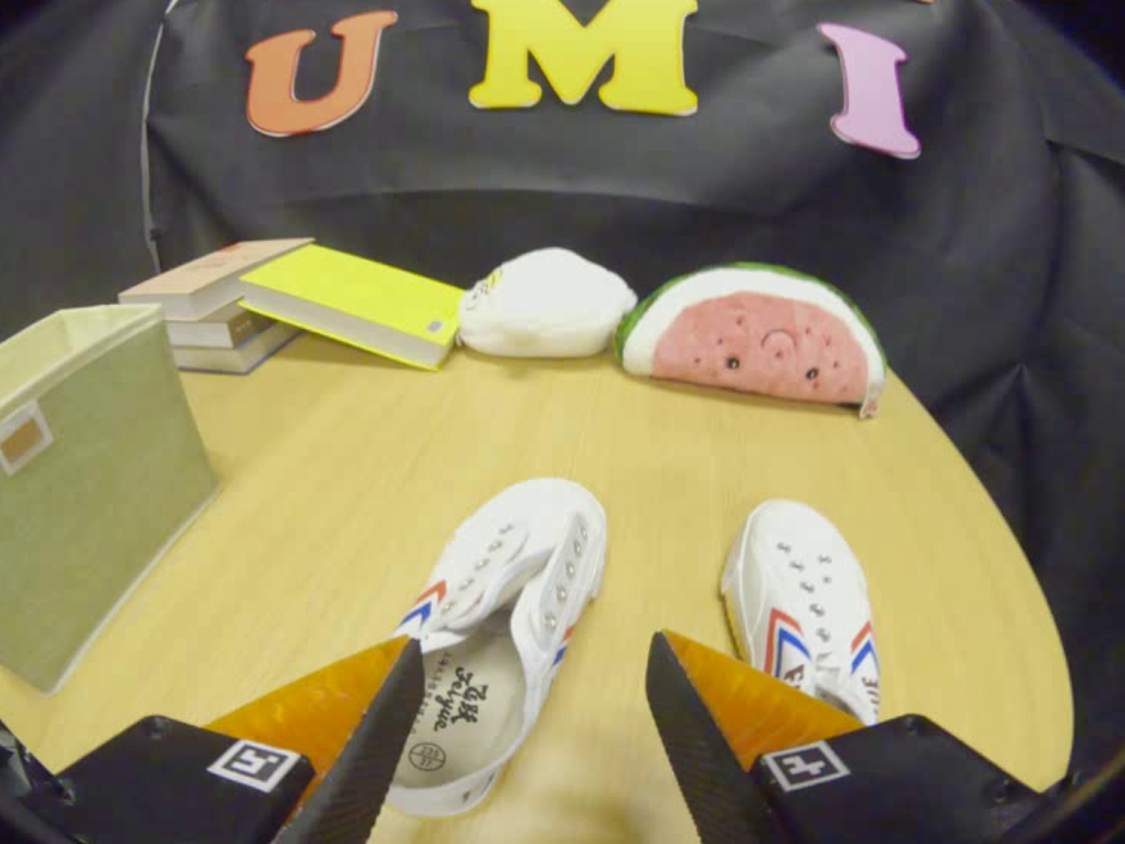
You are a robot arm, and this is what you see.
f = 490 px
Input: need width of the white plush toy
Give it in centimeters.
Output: 18.8 cm or so.
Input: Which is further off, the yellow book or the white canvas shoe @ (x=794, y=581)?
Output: The yellow book, by depth.
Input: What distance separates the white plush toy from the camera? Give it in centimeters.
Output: Looks like 48.6 cm.
